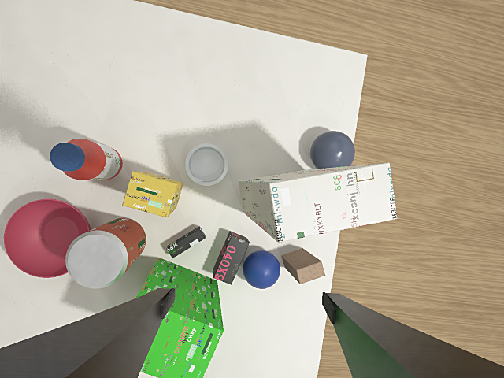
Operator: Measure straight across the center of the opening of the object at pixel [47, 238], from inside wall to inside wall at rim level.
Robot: 10.3 cm.
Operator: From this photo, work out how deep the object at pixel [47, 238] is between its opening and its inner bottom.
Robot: 4.0 cm.
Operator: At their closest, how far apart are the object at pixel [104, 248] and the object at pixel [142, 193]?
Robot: 3.4 cm.
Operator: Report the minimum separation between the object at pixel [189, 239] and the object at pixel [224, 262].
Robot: 3.2 cm.
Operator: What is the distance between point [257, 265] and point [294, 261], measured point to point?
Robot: 5.5 cm.
